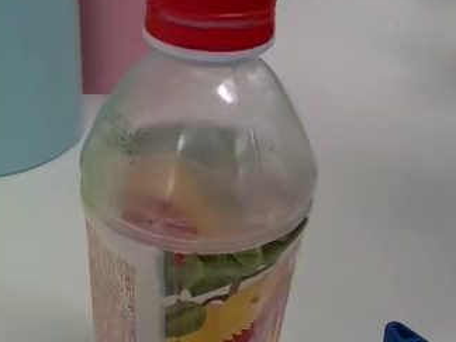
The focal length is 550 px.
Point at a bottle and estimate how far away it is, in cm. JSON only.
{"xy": [199, 220], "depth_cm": 13.4}
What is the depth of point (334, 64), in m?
0.59
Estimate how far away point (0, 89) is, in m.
0.36
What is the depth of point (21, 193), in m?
0.39
